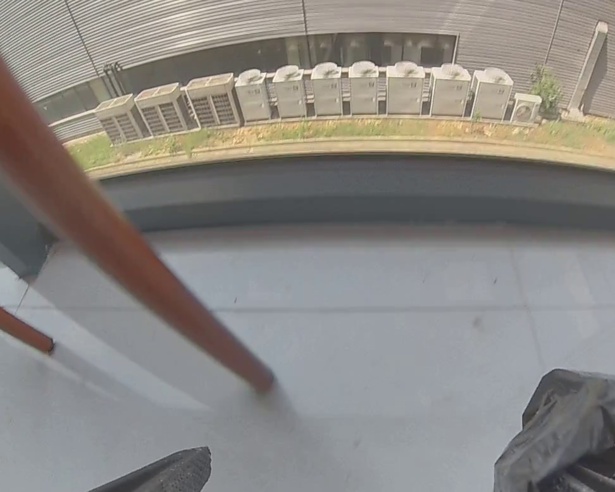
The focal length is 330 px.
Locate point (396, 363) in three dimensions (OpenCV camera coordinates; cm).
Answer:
(9.4, 12.6, 32.8)

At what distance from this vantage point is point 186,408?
12.99 inches

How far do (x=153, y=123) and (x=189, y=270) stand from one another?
0.239 m

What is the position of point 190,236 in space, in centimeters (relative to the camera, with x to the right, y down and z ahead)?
(-17.8, -1.7, 49.7)

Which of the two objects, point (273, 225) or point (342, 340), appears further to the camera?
point (273, 225)

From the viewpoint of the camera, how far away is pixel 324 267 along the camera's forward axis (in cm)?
42.6

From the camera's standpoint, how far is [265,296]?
0.409 metres

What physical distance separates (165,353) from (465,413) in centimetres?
35.1

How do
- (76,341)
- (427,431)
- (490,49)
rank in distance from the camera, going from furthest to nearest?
(76,341)
(490,49)
(427,431)

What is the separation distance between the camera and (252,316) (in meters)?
0.394

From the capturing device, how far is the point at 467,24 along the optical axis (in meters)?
0.326

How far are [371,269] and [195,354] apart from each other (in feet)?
0.787

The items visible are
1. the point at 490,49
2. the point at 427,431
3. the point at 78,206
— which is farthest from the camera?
the point at 490,49

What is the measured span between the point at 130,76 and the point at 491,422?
0.643 meters

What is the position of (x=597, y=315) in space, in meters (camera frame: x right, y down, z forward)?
(0.369, 0.079, 0.316)

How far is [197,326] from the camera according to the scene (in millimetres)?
210

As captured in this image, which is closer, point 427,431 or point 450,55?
point 427,431

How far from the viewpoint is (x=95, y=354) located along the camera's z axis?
392mm

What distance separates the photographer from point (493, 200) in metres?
0.404

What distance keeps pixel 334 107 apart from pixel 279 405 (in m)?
0.379

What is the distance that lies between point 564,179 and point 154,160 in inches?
25.44

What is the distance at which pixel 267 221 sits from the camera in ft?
1.569

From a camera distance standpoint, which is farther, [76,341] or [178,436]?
[76,341]
